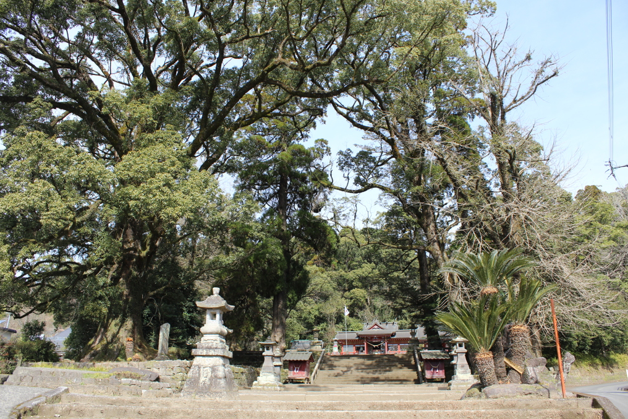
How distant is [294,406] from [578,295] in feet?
30.3

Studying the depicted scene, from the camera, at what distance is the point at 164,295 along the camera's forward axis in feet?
54.4

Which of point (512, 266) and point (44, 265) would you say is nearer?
point (512, 266)

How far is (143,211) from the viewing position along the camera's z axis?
10.8 m

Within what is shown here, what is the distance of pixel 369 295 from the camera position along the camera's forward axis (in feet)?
101

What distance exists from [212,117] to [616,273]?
15372 mm

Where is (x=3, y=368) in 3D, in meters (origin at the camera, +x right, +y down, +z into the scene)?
(-7.70, 3.94, 9.96)

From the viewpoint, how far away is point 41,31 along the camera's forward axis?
1240 cm

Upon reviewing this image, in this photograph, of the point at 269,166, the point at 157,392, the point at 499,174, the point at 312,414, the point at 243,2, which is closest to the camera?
the point at 312,414

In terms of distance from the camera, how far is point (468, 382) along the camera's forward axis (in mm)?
11083

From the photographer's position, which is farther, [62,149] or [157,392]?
[62,149]

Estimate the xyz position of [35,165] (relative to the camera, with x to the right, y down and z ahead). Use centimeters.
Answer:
(-671, -106, 968)

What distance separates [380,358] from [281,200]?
7.78m

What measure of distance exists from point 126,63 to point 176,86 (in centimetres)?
207

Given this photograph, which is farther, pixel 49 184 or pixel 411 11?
pixel 411 11

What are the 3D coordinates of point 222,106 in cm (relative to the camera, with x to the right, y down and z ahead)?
(-361, -406, 1591)

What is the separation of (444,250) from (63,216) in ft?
38.6

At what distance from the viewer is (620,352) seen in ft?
67.3

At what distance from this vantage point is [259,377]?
1211 centimetres

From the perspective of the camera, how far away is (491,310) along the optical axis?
23.8 ft

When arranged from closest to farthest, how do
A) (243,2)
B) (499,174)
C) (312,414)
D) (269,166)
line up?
(312,414) < (499,174) < (243,2) < (269,166)

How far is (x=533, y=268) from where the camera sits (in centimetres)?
1008

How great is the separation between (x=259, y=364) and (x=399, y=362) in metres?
5.59
